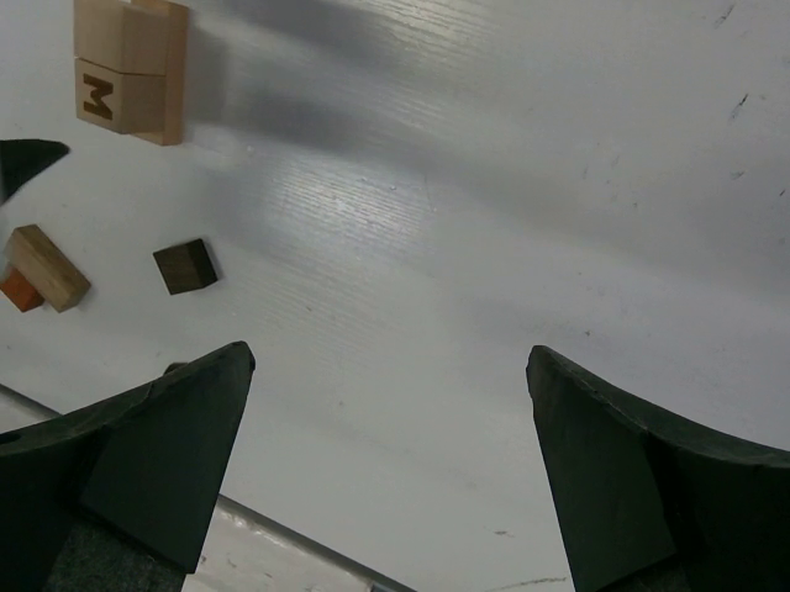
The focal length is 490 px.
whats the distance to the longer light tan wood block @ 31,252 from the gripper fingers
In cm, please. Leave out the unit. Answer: 32.5
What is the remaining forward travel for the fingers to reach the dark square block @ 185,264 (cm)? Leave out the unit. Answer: 12.5
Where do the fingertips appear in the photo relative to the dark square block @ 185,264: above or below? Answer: below
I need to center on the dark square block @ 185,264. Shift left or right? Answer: left
